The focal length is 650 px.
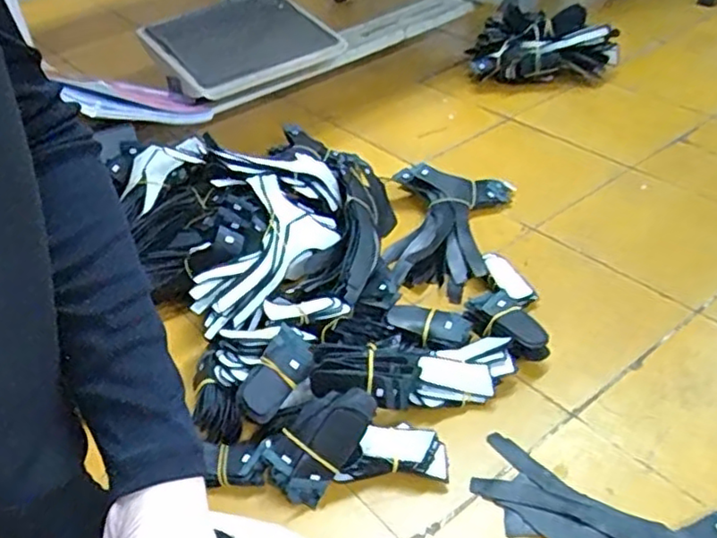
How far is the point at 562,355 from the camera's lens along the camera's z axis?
635 millimetres

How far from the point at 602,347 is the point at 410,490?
9.41 inches

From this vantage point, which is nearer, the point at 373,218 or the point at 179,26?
the point at 373,218

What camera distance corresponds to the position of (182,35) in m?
0.936

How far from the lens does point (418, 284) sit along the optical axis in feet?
2.383

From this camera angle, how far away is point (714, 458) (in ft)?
1.806

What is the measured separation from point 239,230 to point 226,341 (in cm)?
13.1

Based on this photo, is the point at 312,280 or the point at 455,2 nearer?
the point at 312,280

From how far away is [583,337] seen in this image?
65.0 centimetres

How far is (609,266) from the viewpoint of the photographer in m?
0.727

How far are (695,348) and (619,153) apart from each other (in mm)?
324

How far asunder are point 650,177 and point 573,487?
1.522 ft

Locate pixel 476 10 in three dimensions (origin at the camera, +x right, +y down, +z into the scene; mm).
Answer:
(185, -412, 1099)

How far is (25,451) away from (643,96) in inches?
35.55

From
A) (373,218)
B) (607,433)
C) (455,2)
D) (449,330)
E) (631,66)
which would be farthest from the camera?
(455,2)

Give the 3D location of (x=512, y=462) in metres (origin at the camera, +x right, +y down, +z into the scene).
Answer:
(0.128, 0.163, 0.552)

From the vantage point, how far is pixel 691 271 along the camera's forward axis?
0.706 metres

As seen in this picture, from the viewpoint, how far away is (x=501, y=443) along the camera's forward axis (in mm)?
564

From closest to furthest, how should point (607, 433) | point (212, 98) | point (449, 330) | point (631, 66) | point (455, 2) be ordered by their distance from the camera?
1. point (607, 433)
2. point (449, 330)
3. point (212, 98)
4. point (631, 66)
5. point (455, 2)

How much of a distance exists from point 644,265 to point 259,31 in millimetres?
628

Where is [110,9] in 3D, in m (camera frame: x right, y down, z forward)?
(-0.537, -0.558, 1.392)

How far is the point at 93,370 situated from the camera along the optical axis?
32.1 centimetres
